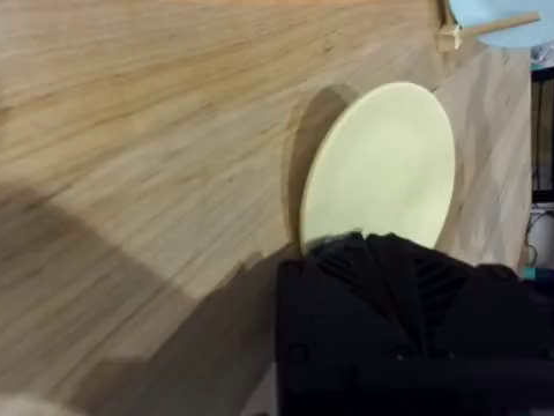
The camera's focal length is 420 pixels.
Operator: What depth does the camera see the pale yellow plate at x=380, y=166 at?
a. 7.8 in
b. 14.5 in
Robot: a
Operator: Does the spot at x=245, y=35 or the spot at x=57, y=173 sit farther from the camera?
a. the spot at x=57, y=173
b. the spot at x=245, y=35
Robot: b
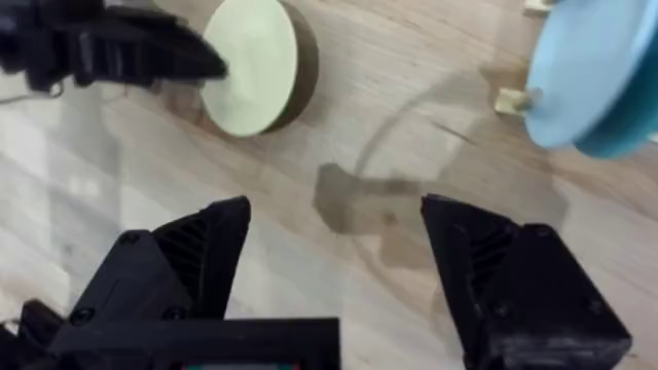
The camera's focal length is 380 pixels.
Operator: What depth does the camera see the racked light blue plate at x=590, y=76 at?
a. 14.0 in
b. 7.1 in
Robot: b
Operator: Does the spot at x=460, y=140 or the spot at x=35, y=280 sit farther from the camera?
a. the spot at x=460, y=140
b. the spot at x=35, y=280
Robot: b
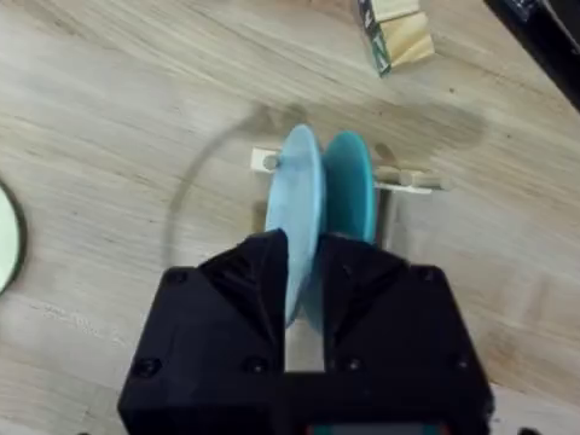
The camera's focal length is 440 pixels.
Operator: What depth does the camera see the spot at x=245, y=103 at?
a. 12.1 in
b. 19.0 in
Robot: a
